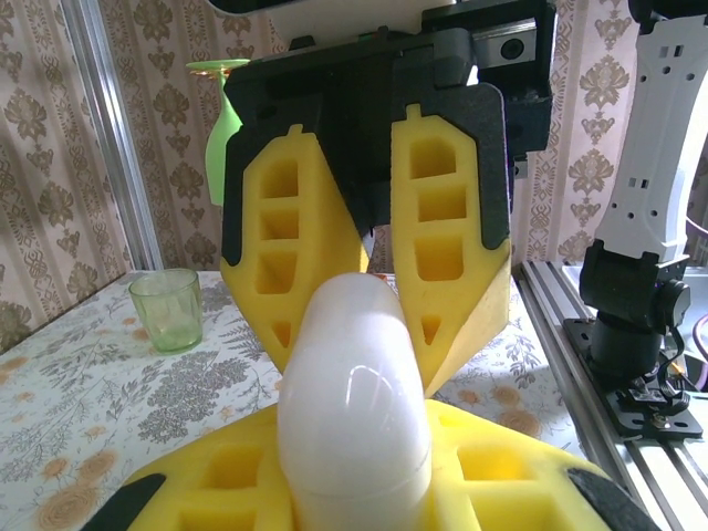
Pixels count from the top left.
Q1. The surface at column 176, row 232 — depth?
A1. 33.5 inches.

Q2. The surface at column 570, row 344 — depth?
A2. 20.6 inches.

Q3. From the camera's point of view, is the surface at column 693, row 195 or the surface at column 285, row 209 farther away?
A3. The surface at column 693, row 195.

